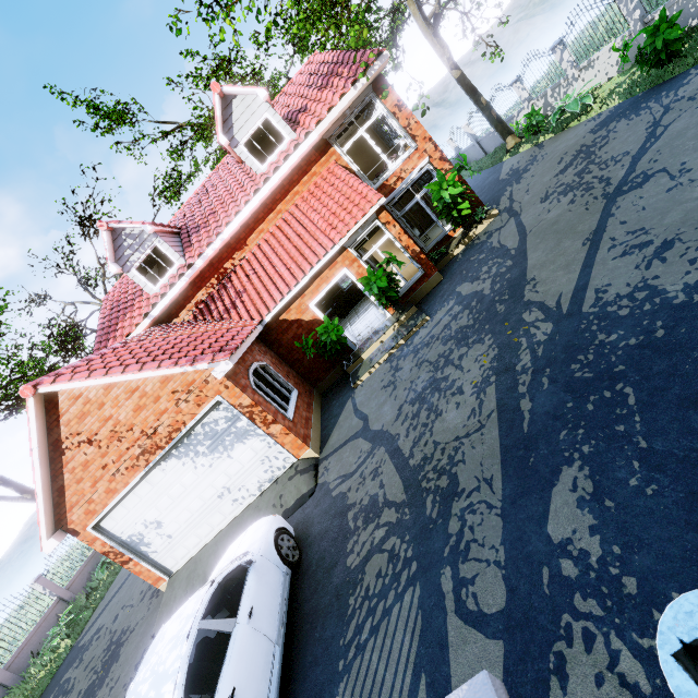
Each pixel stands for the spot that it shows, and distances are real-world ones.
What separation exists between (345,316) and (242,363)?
9.02 metres

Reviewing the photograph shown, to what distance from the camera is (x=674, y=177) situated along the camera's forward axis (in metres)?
6.14

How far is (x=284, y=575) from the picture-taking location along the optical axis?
567 centimetres

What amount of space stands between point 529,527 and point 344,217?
981 cm

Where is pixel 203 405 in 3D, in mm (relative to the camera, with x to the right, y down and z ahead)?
(-3439, 1326, 8242)

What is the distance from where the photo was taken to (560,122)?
15023 mm

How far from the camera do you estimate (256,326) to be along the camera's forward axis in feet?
35.4

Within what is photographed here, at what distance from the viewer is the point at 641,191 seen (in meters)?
6.59

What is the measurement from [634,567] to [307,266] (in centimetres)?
1006

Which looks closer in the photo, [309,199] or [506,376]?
[506,376]

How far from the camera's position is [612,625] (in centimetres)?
264

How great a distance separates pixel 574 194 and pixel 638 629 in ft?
30.5

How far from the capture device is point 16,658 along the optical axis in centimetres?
1398

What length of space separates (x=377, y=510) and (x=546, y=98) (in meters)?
20.6

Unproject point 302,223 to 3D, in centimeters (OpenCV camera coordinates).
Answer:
(-161, -438, 1214)

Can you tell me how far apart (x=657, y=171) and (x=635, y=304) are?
398 cm

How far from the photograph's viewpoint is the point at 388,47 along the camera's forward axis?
2003 centimetres

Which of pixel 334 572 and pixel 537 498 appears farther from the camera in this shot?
pixel 334 572

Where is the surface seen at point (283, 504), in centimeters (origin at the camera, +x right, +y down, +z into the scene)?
(-153, 360, 809)

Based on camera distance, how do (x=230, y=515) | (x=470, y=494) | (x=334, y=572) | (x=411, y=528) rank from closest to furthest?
(x=470, y=494) < (x=411, y=528) < (x=334, y=572) < (x=230, y=515)

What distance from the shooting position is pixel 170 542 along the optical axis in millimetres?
9375

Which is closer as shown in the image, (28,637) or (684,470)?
(684,470)

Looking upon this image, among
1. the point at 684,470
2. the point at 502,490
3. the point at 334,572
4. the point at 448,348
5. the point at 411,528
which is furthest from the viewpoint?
the point at 448,348
